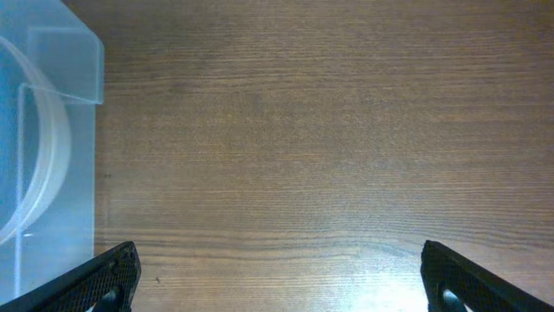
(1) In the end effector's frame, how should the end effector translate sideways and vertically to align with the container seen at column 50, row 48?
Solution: 17.1 centimeters left / 5.7 centimeters up
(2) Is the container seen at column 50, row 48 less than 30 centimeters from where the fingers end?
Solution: Yes
